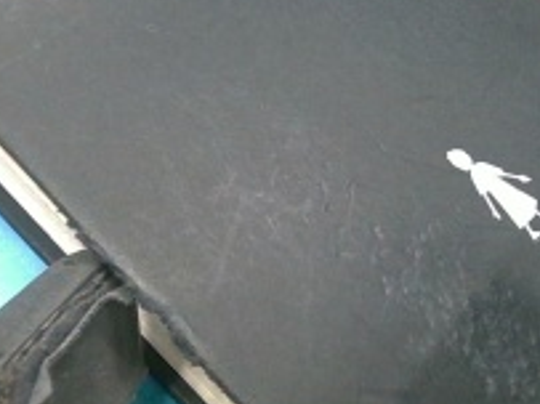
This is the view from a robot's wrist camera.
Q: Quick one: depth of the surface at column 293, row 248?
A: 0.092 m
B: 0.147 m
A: A: 0.092 m
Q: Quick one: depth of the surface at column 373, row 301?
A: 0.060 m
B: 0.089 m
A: B: 0.089 m
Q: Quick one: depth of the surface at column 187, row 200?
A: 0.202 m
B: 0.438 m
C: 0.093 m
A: C: 0.093 m
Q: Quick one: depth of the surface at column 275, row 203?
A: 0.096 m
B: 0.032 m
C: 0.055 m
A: A: 0.096 m
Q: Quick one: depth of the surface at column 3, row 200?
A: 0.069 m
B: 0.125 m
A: B: 0.125 m
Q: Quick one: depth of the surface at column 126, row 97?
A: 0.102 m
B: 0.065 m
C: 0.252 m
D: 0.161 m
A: A: 0.102 m
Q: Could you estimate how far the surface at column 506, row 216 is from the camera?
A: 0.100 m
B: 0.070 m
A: A: 0.100 m
